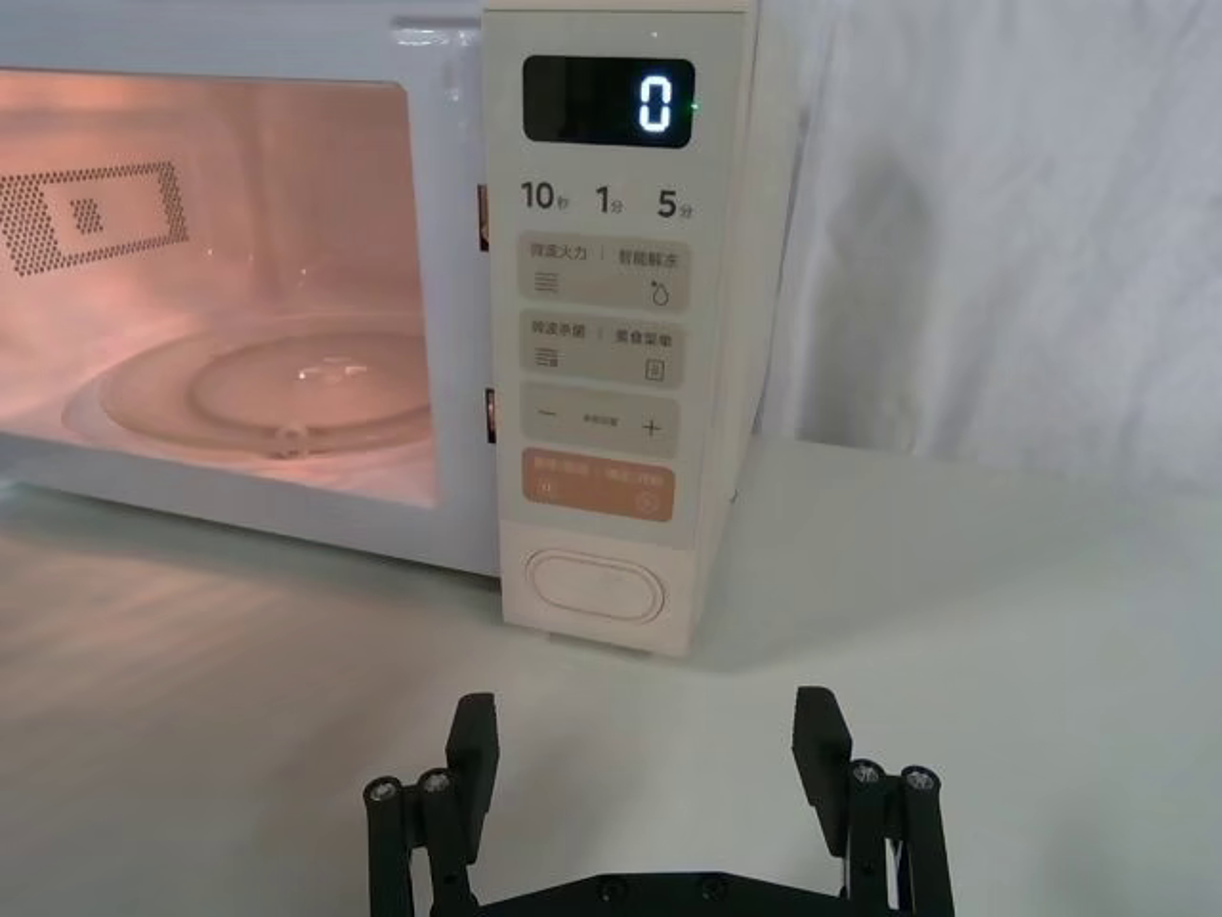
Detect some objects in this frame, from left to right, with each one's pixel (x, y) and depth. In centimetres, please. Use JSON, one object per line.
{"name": "glass turntable plate", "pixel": [346, 383], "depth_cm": 46.5}
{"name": "white microwave oven", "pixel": [489, 287], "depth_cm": 25.9}
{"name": "white curtain", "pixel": [1005, 245], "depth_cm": 51.8}

